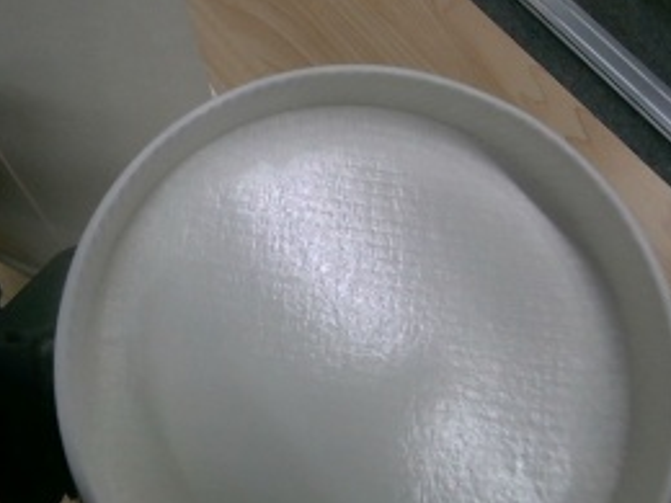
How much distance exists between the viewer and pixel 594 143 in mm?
367

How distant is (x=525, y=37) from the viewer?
3.940 ft

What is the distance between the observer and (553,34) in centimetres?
121.1

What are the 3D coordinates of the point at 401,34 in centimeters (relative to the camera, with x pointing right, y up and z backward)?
(4.2, 14.2, -37.0)

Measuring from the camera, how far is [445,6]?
380 millimetres

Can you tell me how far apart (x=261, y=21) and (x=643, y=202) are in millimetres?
263

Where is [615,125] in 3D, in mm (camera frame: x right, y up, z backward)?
(549, 251, -1161)

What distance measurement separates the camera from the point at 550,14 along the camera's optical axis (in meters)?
1.216

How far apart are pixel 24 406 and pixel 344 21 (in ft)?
1.148

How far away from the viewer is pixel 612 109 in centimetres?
117.2

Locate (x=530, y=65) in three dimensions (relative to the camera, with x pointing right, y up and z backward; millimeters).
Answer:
(125, 121, -376)

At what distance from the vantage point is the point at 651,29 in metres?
1.244

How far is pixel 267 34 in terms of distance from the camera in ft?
1.173

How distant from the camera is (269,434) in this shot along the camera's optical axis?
0.068 metres
